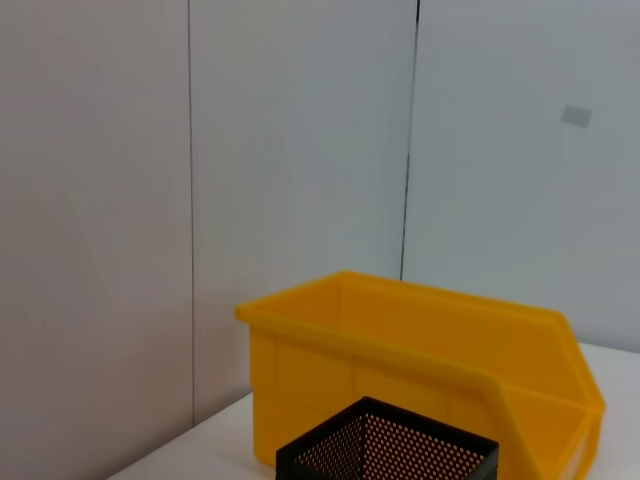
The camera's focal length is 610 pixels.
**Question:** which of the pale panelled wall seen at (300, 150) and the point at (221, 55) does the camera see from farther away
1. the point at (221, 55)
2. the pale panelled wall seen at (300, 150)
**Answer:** 2

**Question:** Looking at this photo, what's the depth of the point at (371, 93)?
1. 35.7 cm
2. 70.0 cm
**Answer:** 2

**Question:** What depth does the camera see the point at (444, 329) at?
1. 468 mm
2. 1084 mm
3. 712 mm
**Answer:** 1

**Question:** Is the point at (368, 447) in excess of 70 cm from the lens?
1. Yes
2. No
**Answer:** 2

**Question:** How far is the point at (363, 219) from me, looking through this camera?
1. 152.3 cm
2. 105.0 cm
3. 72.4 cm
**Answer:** 3

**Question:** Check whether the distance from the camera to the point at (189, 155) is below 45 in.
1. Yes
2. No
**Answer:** 1

